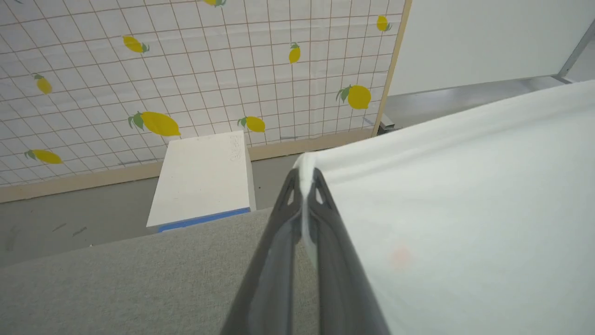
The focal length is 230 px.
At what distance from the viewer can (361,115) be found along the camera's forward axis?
2.563 ft

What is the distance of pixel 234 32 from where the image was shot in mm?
523

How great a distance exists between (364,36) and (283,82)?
24.6cm

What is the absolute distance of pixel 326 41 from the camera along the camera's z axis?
0.585 metres

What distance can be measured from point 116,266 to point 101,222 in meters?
0.618

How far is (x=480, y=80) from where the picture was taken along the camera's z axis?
1033mm

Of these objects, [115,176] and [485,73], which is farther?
[485,73]

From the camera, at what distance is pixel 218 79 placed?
1.932 feet

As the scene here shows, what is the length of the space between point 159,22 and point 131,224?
1.812 feet

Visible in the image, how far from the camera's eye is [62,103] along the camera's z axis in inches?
21.17

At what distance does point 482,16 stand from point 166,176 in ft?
3.974

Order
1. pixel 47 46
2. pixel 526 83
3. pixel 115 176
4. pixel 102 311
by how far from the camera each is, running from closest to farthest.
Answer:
pixel 102 311 → pixel 47 46 → pixel 115 176 → pixel 526 83

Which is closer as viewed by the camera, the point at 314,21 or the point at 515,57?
the point at 314,21

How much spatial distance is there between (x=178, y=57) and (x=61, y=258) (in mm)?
465

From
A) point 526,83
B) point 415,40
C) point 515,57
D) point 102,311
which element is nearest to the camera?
point 102,311

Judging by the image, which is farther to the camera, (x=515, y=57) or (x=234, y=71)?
(x=515, y=57)

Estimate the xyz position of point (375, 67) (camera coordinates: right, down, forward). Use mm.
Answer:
(235, -273, 668)

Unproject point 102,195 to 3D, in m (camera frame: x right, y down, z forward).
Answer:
(-0.636, 0.119, 0.728)

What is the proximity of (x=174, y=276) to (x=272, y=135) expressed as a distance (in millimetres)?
586

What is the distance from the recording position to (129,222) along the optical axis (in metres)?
0.661

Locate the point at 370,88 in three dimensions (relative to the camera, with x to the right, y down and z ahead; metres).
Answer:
(0.233, -0.223, 0.714)

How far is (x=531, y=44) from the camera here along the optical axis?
95.5 cm

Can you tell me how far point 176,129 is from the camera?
0.661 metres
